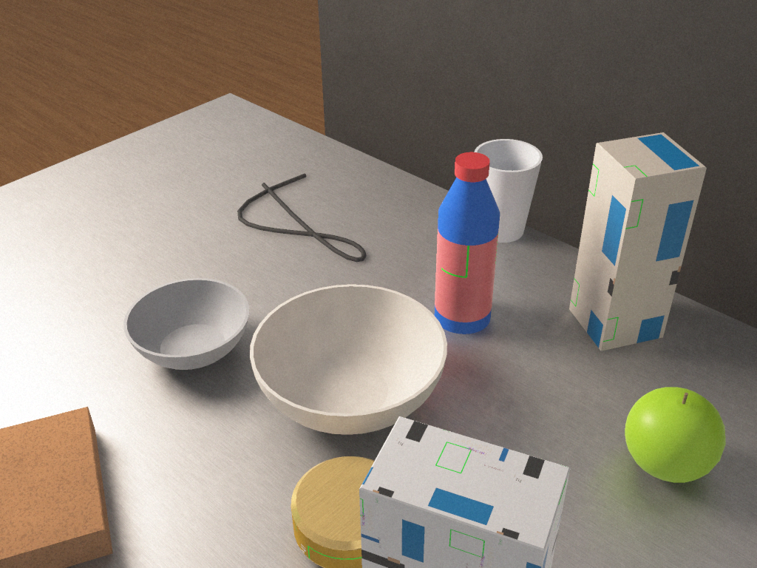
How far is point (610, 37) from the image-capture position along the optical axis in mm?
1007

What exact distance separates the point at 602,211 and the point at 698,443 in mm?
219

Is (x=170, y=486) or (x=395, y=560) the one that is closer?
(x=395, y=560)

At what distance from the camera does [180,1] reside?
4076 mm

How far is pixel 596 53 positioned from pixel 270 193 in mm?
433

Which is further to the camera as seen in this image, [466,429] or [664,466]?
[466,429]

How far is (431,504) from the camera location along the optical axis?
0.452 metres

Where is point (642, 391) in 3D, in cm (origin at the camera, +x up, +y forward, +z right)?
(-9.6, 75.3, 23.6)

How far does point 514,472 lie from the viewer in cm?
46.9

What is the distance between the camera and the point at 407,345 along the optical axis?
773 millimetres

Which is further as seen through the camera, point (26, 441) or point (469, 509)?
point (26, 441)

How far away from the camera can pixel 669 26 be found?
3.121 feet

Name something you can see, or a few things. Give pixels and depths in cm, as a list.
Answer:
- bottle (466,248): 75.6 cm
- box (634,238): 72.1 cm

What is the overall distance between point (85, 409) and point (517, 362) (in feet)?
1.259

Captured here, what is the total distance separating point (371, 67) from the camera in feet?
4.313

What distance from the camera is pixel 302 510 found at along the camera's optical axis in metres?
0.611

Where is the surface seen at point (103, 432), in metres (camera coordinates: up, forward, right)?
(-0.127, 0.721, -0.235)

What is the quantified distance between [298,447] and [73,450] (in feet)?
0.585
